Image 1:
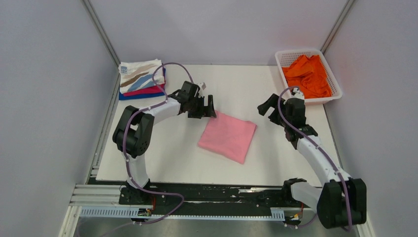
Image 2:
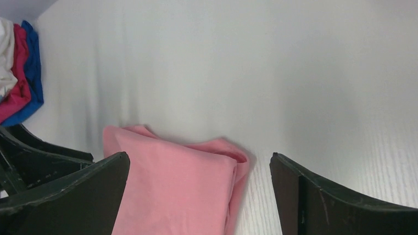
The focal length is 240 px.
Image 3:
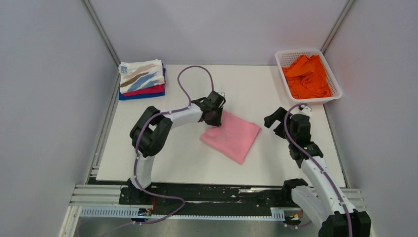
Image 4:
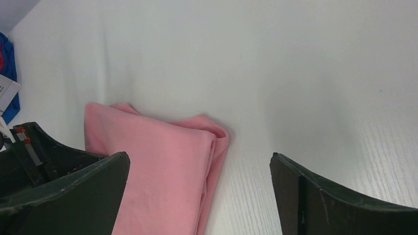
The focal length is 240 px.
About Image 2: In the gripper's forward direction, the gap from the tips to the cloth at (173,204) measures 0.048 m.
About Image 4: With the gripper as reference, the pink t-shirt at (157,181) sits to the left.
